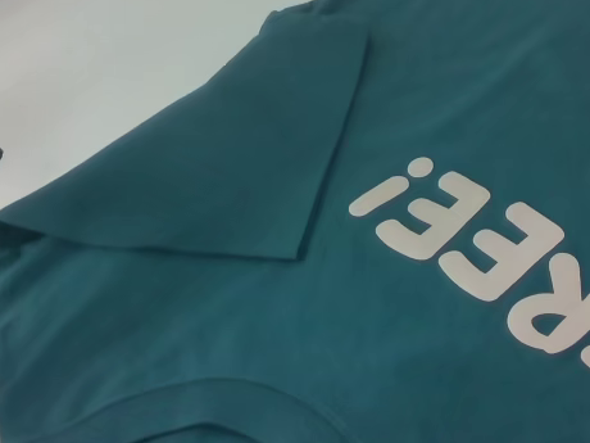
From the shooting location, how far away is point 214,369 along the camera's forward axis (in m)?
0.359

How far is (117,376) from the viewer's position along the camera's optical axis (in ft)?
1.223

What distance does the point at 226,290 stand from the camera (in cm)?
38.7

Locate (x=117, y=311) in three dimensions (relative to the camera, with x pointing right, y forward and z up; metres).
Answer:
(-0.090, 0.400, -0.046)

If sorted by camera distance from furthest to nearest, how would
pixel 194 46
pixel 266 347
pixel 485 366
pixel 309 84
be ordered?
pixel 194 46, pixel 309 84, pixel 266 347, pixel 485 366

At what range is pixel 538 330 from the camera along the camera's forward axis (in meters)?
0.321

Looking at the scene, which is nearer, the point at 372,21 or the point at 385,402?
the point at 385,402

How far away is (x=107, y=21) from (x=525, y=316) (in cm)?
42.3

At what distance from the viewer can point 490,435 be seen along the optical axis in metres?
0.300

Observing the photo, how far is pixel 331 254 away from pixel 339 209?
2.9 centimetres

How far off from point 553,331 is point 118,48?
39.4 cm

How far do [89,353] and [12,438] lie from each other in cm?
5.0

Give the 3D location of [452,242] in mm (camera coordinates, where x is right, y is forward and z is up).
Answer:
(74, 364, -10)

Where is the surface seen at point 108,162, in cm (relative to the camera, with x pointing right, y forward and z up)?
(-11.2, 47.2, 3.6)

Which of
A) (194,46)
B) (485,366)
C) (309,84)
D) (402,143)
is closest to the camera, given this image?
(485,366)

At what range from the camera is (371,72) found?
462 millimetres

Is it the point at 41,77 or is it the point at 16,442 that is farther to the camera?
the point at 41,77

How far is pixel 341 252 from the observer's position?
0.380 metres

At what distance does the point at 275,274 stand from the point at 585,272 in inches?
5.67

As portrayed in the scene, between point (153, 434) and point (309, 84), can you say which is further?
point (309, 84)

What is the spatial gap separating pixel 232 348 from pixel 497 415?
12.4 cm

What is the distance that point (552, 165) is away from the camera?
1.231 ft

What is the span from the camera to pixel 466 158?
0.396 metres
